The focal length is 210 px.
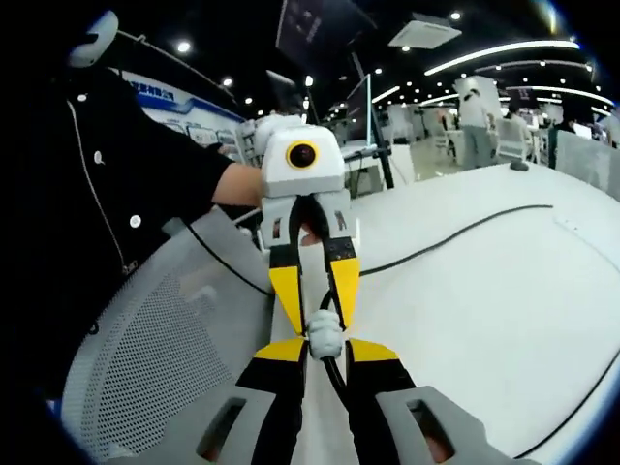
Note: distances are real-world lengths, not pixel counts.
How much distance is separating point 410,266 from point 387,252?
0.056 metres

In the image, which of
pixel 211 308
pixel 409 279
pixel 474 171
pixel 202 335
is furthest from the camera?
pixel 474 171

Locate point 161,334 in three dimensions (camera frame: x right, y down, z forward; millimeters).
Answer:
(-160, 97, 147)

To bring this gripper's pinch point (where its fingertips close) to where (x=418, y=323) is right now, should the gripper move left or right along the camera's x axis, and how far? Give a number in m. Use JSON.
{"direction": "right", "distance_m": 0.106}

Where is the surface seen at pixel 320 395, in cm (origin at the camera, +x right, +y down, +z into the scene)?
(0.2, 14.7, 15.2)

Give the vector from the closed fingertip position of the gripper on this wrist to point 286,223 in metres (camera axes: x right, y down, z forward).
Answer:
(-0.032, -0.076, 0.053)

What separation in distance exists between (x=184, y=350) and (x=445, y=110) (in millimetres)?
5438

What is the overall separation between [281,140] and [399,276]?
0.742 ft

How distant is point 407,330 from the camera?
189 millimetres

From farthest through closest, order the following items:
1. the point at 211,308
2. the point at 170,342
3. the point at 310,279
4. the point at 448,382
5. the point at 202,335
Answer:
the point at 310,279
the point at 211,308
the point at 202,335
the point at 170,342
the point at 448,382

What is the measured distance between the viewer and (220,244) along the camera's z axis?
0.308m

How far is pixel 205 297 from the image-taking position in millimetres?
225

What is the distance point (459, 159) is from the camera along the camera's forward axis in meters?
2.698

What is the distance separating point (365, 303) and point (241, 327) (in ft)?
0.535

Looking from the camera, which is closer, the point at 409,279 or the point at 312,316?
the point at 312,316

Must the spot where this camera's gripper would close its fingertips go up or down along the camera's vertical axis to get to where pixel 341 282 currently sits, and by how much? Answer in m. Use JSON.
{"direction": "up", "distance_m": 0.032}

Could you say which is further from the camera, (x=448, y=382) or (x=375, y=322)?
(x=375, y=322)

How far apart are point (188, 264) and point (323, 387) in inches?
8.75

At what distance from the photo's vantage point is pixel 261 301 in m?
0.298

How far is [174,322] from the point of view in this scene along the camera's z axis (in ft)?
0.558

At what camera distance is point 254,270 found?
340mm

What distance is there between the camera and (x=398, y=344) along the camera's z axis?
0.178m

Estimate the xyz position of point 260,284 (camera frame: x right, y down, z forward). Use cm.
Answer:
(-9.6, 7.4, 32.6)

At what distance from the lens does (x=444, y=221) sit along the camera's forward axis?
1.154ft

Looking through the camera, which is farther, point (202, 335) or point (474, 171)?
point (474, 171)

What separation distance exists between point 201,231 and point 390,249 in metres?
0.314

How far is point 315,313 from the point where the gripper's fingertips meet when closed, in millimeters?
16
